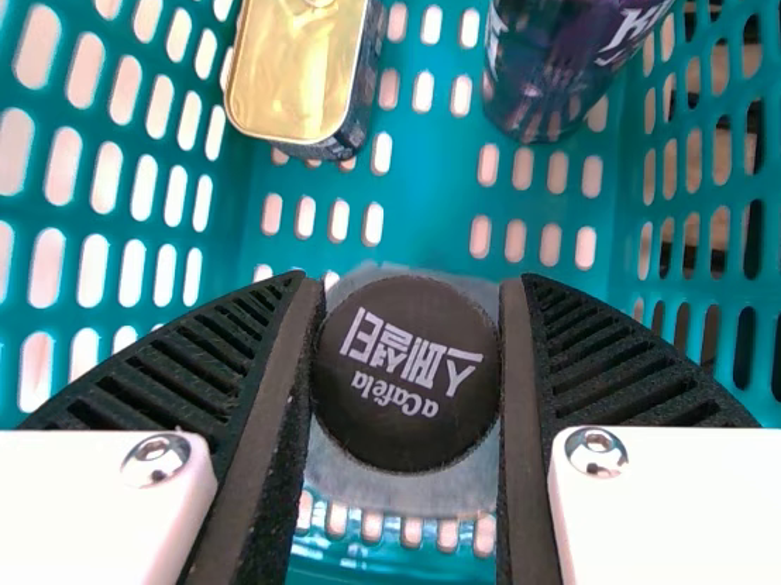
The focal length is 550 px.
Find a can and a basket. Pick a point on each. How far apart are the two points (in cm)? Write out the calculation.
Can: at (312, 20), depth ≈ 24.6 cm
Basket: at (715, 205), depth ≈ 19.3 cm
Difference in the image plane ≈ 17.8 cm
Depth difference = 24.6 - 19.3 = 5.3 cm
Straight-line distance = √(difference in the image plane² + depth difference²) = √(17.8² + 5.3²) = 18.6 cm
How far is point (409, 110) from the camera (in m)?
0.290
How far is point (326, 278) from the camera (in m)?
0.282
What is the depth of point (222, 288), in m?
0.272
